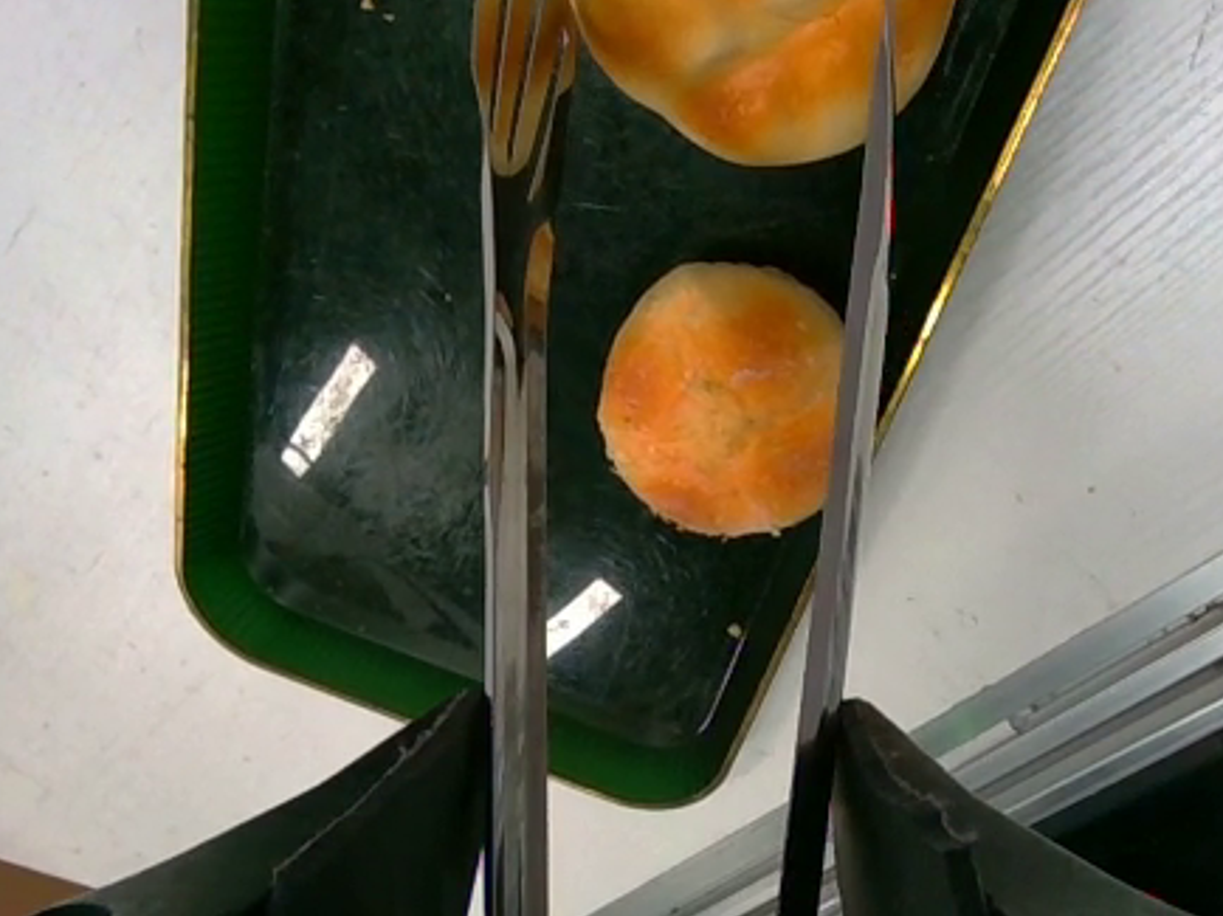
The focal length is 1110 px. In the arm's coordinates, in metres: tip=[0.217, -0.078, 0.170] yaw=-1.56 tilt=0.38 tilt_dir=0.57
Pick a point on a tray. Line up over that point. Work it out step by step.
Tray: pixel (331, 421)
Where the gripper would land: (791, 397)
Gap right in the picture ≈ -0.140 m
Gap up in the picture ≈ -0.035 m
Picture right, in the arm's axes = (cos(yaw), sin(yaw)) = (cos(-1.56), sin(-1.56)) = (0.011, -1.000)
Picture up, in the arm's axes = (-sin(yaw), cos(yaw)) = (1.000, 0.011)
Move = gap right × picture right + gap up × picture up = -0.140 × (0.011, -1.000) + (-0.035) × (1.000, 0.011) = (-0.037, 0.140) m
Target = tip + move = (0.217, -0.078) + (-0.037, 0.140) = (0.180, 0.062) m
Length of the move = √((-0.037)² + 0.140²) = 0.145 m
Lined up to begin with (within 0.02 m)? 0.145 ≥ 0.02, so no
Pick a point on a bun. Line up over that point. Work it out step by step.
Bun: pixel (734, 18)
Where the gripper would land: (791, 397)
Gap right in the picture ≈ -0.013 m
Gap up in the picture ≈ 0.077 m
Picture right, in the arm's axes = (cos(yaw), sin(yaw)) = (cos(-1.56), sin(-1.56)) = (0.011, -1.000)
Picture up, in the arm's axes = (-sin(yaw), cos(yaw)) = (1.000, 0.011)
Move = gap right × picture right + gap up × picture up = -0.013 × (0.011, -1.000) + 0.077 × (1.000, 0.011) = (0.077, 0.014) m
Target = tip + move = (0.217, -0.078) + (0.077, 0.014) = (0.294, -0.064) m
Length of the move = √(0.077² + 0.014²) = 0.078 m
Lined up to begin with (within 0.02 m)? 0.078 ≥ 0.02, so no
